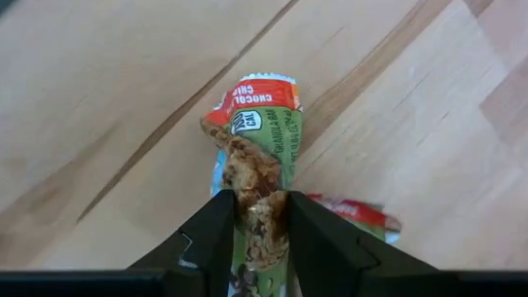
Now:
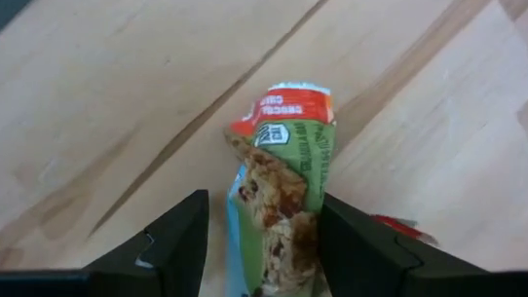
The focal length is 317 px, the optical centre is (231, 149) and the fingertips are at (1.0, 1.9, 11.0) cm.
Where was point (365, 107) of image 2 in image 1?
[337, 100]
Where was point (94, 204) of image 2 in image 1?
[80, 193]
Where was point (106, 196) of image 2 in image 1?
[91, 185]
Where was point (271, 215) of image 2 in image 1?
[250, 195]
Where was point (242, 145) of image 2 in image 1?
[219, 134]
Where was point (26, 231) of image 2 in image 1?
[16, 218]
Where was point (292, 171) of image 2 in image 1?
[267, 154]
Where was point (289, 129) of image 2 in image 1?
[261, 116]
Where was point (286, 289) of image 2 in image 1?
[268, 263]
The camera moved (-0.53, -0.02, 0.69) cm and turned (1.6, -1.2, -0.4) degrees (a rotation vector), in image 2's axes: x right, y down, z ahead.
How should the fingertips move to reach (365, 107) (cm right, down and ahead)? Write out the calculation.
In image 1: (337, 100)
Lens distortion: small
Corrected for the turn = (337, 100) rotated by (-1.6, 1.2, 0.4) degrees = (344, 109)
Parallax in x = 344 - 365 = -21 px
Pixels from centre = 344 - 231 = 113 px
Depth = (focal length × move right - pixels from centre × move ahead) / parallax = (317 × (-0.53) - 113 × 0.69) / (-21) = (-168.01 - 77.97) / (-21) = -245.98 / (-21) = 11.7 cm
Right of the camera = (x - centre x) × depth / focal length = (365 - 231) × 11.7 / 317 = 4.9 cm
Down from the camera = (y - centre y) × depth / focal length = (107 - 149) × 11.7 / 317 = -1.6 cm
Offset = (right, down, depth) - fingertips = (4.9, -1.6, 11.7) - (1.0, 1.9, 11.0) = (3.9, -3.5, 0.7) cm
Would closing now pinch that exact spot? no
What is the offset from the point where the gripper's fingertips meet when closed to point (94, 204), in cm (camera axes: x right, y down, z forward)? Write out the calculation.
In image 1: (80, 193)
Lens distortion: small
Corrected for the turn = (80, 193) rotated by (-1.6, 1.2, 0.4) degrees = (87, 201)
Parallax in x = 87 - 94 = -7 px, too small to triangulate
Depth by eye ≈ 10.5 cm
Right of the camera = (x - centre x) × depth / focal length = (94 - 231) × 10.5 / 317 = -4.5 cm
Down from the camera = (y - centre y) × depth / focal length = (204 - 149) × 10.5 / 317 = 1.8 cm
Offset = (right, down, depth) - fingertips = (-4.5, 1.8, 10.5) - (1.0, 1.9, 11.0) = (-5.5, -0.1, -0.5) cm
Would closing now pinch that exact spot? no
